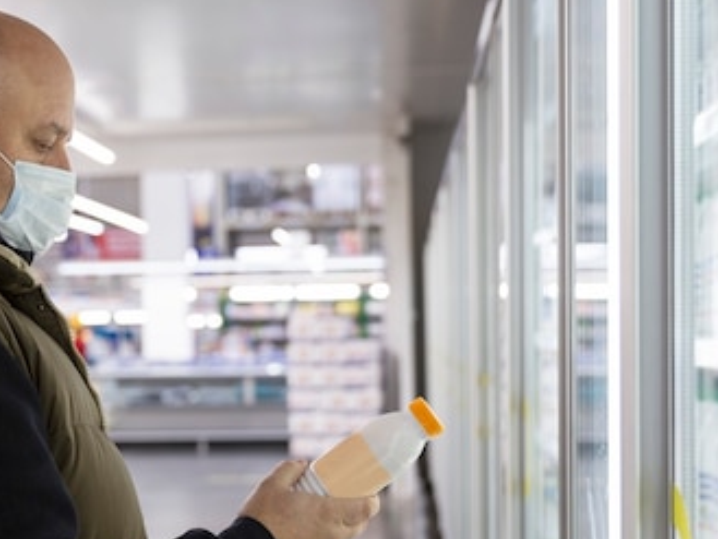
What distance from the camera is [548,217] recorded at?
8.43 feet

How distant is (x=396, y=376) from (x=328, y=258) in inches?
107

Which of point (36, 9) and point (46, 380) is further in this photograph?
point (36, 9)

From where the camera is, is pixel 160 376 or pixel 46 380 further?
pixel 160 376

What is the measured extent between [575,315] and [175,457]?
1237cm

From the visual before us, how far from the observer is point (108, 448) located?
1400 millimetres

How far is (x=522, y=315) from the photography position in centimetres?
276

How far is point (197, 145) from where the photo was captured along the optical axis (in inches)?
512

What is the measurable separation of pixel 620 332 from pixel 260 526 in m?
0.44

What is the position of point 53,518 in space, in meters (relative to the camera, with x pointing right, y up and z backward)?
(-0.30, -0.24, -1.16)

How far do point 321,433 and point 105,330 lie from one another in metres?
6.06

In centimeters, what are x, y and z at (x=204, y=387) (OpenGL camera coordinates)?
(-187, -142, -1455)

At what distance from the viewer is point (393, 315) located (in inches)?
498

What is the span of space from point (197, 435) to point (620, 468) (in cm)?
1317

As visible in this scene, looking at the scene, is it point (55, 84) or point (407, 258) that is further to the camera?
point (407, 258)

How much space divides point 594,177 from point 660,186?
0.36 m

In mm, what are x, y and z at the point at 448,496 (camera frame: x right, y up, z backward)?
(501, -1278, -6861)

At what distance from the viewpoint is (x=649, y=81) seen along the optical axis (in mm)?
1292

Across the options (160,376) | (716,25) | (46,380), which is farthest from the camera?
(160,376)

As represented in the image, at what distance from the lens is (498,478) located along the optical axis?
11.3ft

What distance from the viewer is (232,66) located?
960cm

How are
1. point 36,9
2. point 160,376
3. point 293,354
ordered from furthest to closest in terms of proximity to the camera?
point 160,376 > point 293,354 > point 36,9

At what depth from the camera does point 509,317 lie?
2800 mm
